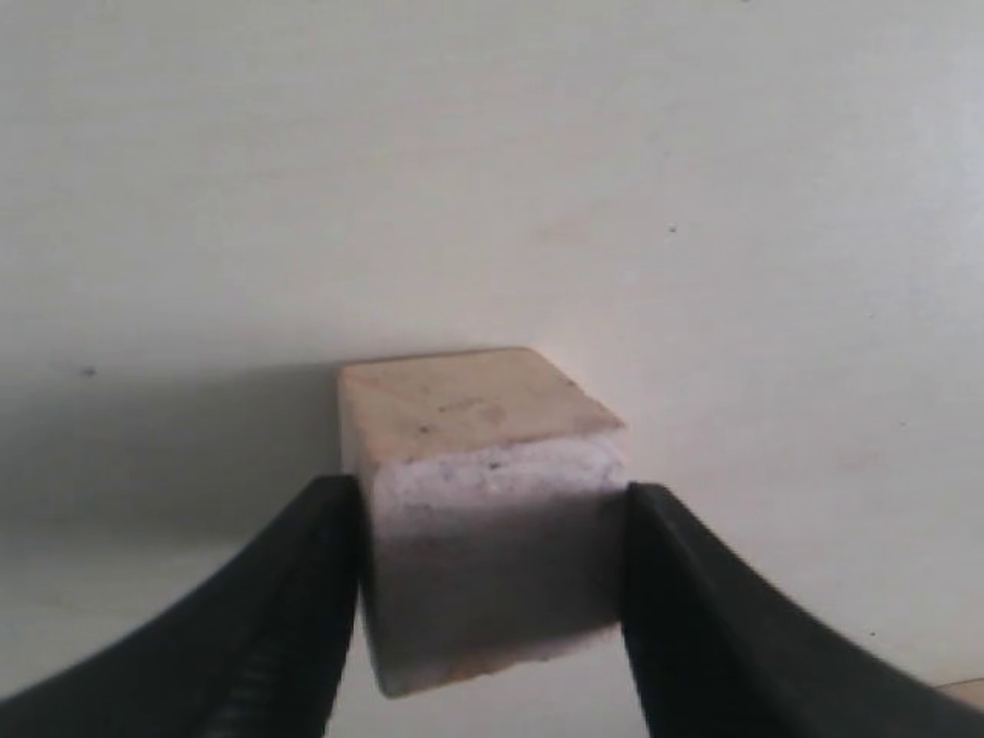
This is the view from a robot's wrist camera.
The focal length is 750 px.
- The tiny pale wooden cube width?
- 3.7 centimetres.
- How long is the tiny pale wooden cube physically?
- 5.4 centimetres.
